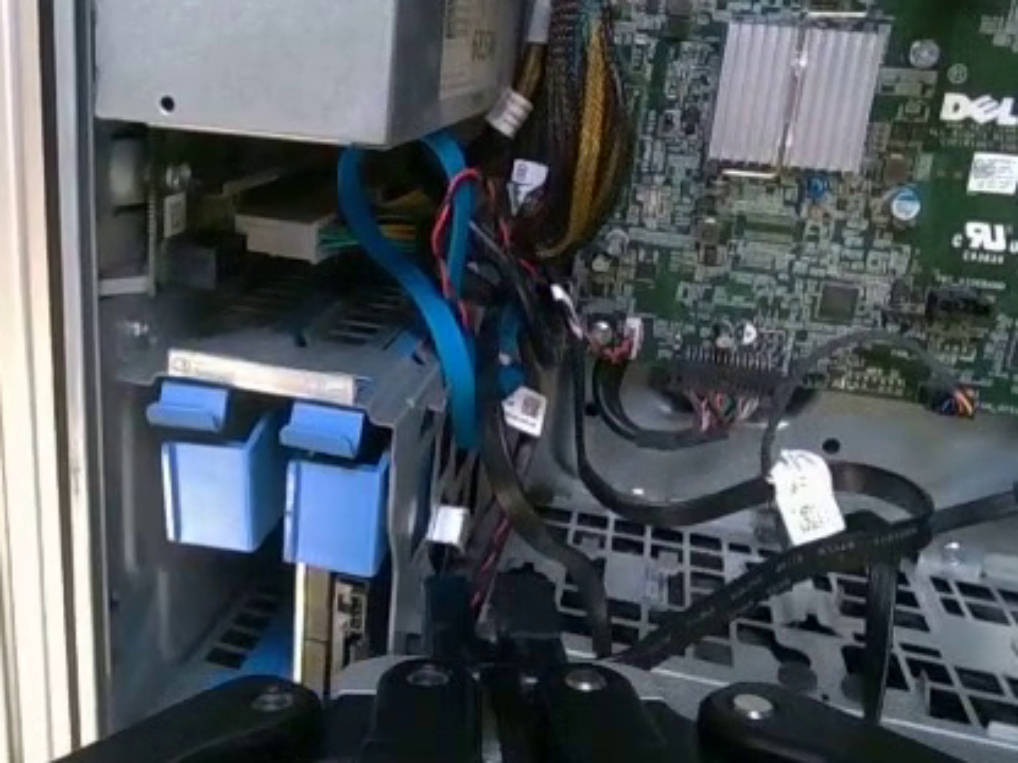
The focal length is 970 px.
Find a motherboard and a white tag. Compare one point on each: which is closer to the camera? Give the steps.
Motherboard: at (884, 125), depth ≈ 28.6 cm
White tag: at (801, 502), depth ≈ 22.1 cm
Depths: 22.1 < 28.6
Closer to the camera: white tag
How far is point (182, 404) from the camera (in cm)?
21.5
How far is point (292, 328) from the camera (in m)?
0.24
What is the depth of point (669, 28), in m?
0.29
